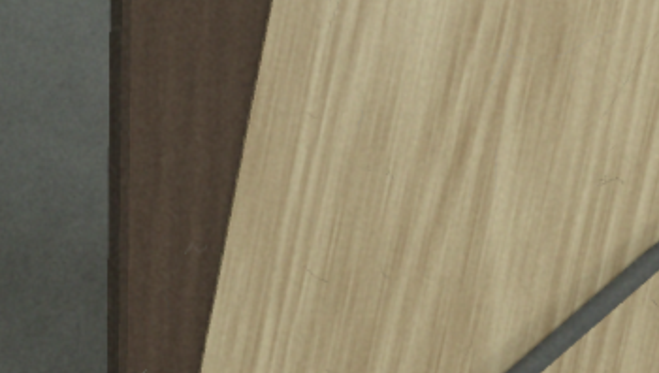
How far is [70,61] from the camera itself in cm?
95.7

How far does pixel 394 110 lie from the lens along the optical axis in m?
0.279

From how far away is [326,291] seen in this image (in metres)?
0.276

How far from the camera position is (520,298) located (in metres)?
0.295
